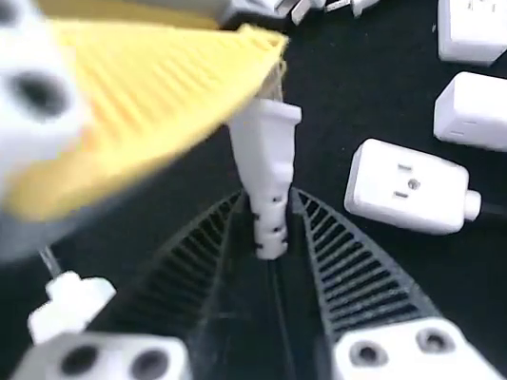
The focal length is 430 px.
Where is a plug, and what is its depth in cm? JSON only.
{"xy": [402, 187], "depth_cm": 17.9}
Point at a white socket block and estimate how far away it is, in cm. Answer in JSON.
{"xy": [474, 2], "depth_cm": 20.8}
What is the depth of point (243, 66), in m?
0.078
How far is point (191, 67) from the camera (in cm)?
6.8
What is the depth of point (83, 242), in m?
0.184
